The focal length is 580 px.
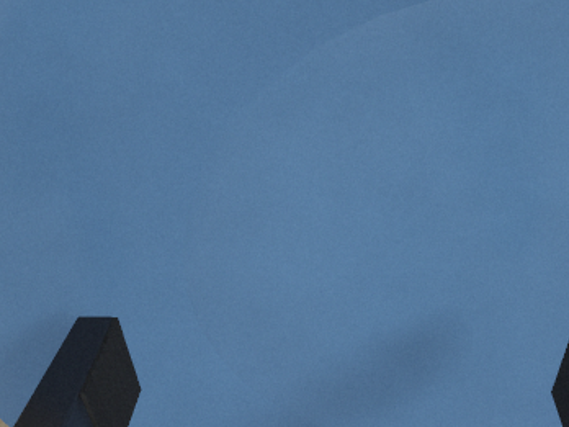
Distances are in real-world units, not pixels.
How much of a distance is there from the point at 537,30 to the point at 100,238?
0.09m

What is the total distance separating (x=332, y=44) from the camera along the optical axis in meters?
0.10

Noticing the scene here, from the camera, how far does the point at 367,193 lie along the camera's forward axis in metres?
0.12

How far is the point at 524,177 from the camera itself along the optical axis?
0.368 feet

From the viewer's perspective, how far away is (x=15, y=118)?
10.1 centimetres

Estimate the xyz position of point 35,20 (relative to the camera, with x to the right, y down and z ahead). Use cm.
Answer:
(-3.6, -2.8, 9.1)

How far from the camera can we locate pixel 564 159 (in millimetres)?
109

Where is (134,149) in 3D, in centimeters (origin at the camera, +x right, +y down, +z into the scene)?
(-2.7, -1.2, 11.0)

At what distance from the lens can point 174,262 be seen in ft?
0.43

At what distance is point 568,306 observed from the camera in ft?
0.44

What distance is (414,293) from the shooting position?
133 millimetres
